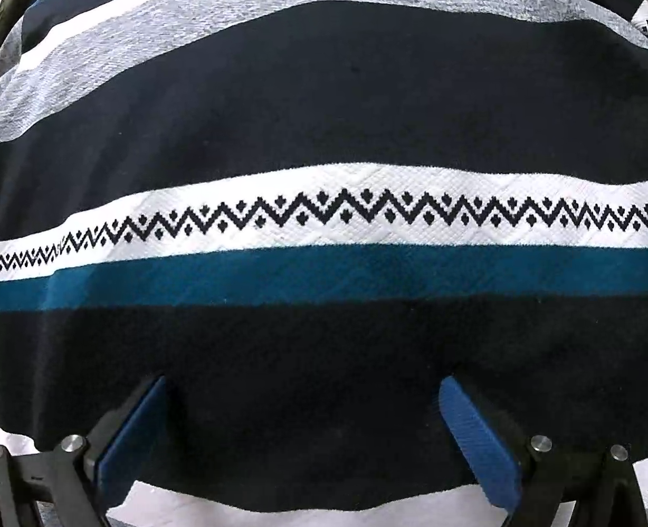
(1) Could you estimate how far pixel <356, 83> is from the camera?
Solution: The camera is 4.5 in from pixel <356, 83>.
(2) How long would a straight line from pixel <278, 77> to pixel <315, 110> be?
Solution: About 1.0 in.
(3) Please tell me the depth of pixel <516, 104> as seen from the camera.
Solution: Maybe 4.1 in.
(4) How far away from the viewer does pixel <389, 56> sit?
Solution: Approximately 4.4 in.
